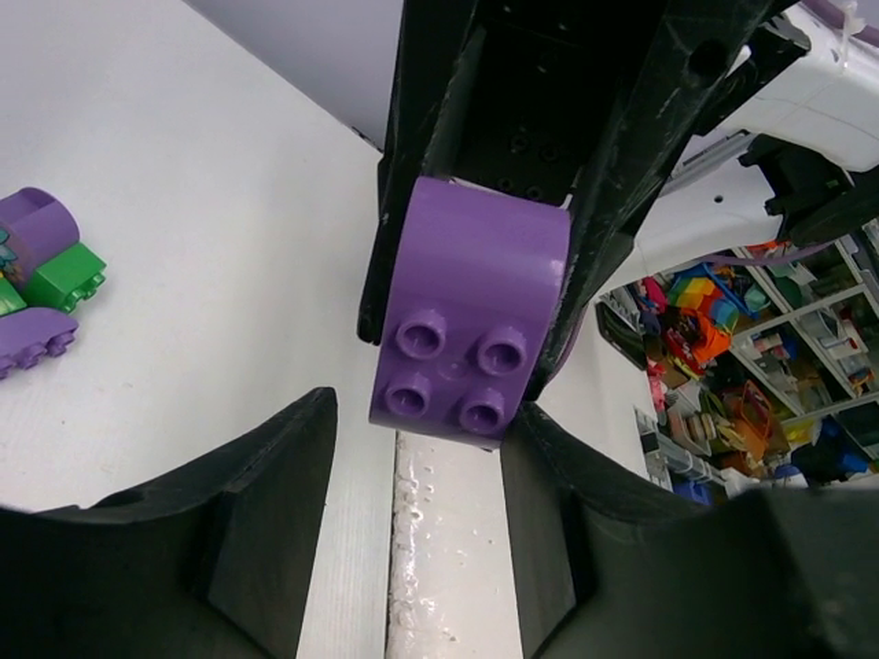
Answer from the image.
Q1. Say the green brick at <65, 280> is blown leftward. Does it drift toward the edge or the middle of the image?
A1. the edge

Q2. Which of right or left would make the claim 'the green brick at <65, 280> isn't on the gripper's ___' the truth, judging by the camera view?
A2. right

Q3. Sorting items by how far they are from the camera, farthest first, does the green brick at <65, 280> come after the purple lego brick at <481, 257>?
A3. no

